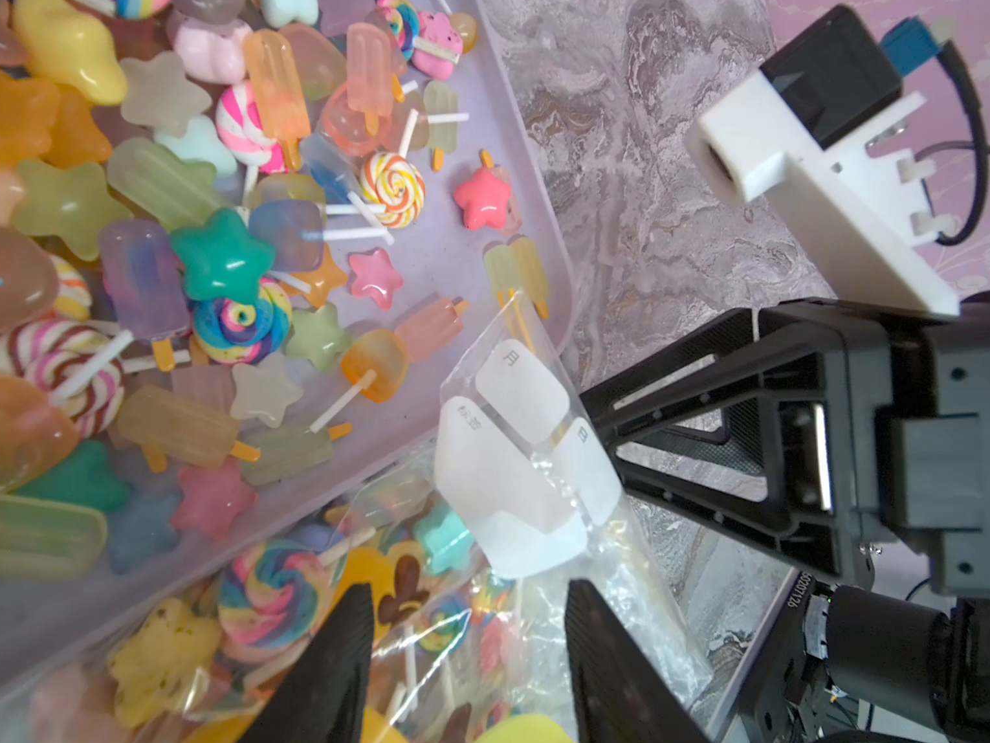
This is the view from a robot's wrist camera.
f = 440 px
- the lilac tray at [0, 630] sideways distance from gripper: Left 0.110 meters
